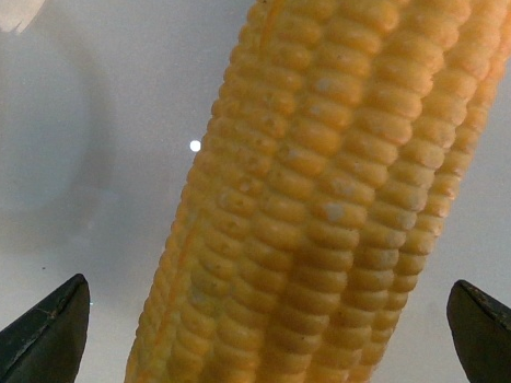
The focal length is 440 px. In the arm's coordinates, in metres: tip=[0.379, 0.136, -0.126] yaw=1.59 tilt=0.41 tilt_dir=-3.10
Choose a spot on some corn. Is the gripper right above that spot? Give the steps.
Corn: pixel (320, 202)
Where the gripper would land: (266, 293)
Gap right in the image: about 0.004 m
Gap up in the image: about 0.026 m
Image right, in the arm's axes = (cos(yaw), sin(yaw)) = (cos(1.59), sin(1.59)) = (-0.019, 1.000)
Image up, in the arm's axes = (-sin(yaw), cos(yaw)) = (-1.000, -0.019)
Move = gap right * image right + gap up * image up = 0.004 * (-0.019, 1.000) + 0.026 * (-1.000, -0.019) = (-0.026, 0.004) m
Goal = tip + move = (0.379, 0.136) + (-0.026, 0.004) = (0.353, 0.140) m
Length of the move = sqrt((-0.026)^2 + 0.004^2) = 0.026 m
Lined up (within 0.02 m)? 0.026 >= 0.02, so no
